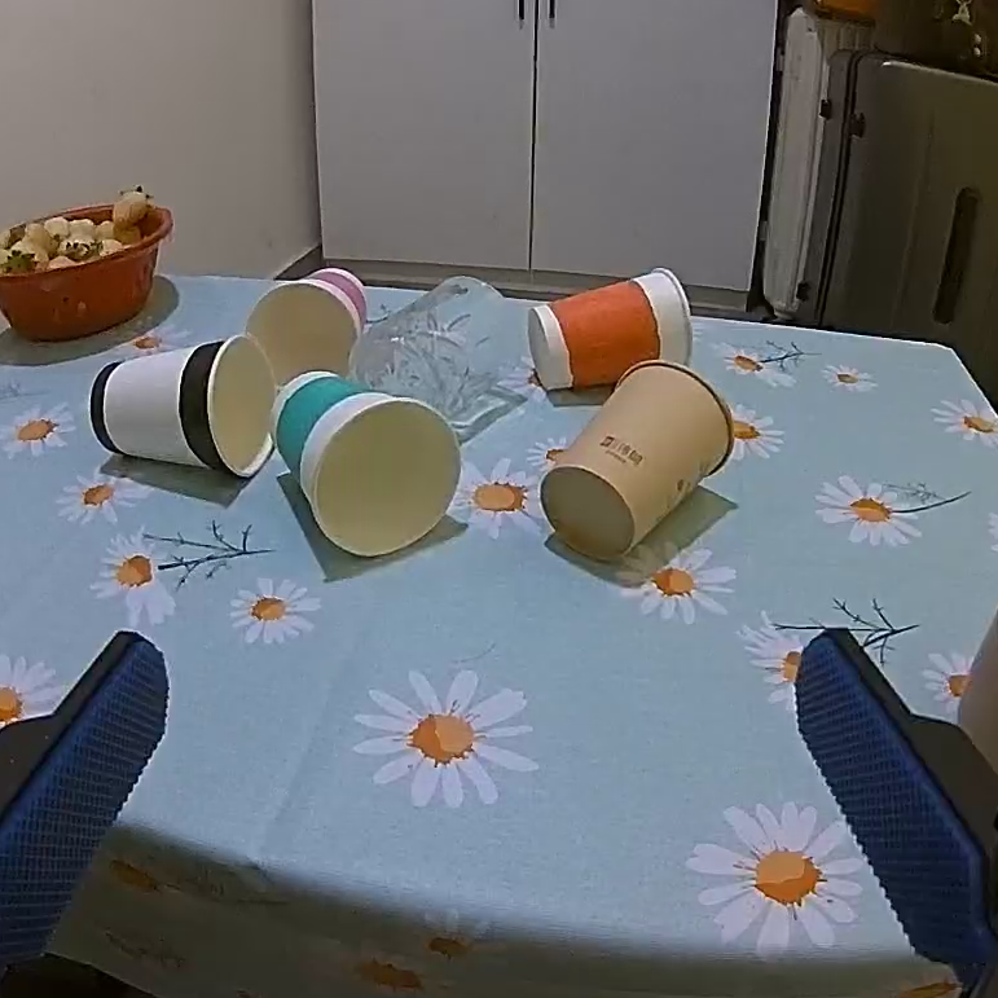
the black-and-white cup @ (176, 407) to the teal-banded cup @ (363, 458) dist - 11.8 cm
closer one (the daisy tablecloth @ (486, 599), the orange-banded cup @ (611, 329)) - the daisy tablecloth
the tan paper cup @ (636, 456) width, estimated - 5.7 cm
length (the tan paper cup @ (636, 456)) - 10.6 cm
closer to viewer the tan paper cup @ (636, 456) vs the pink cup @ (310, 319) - the tan paper cup
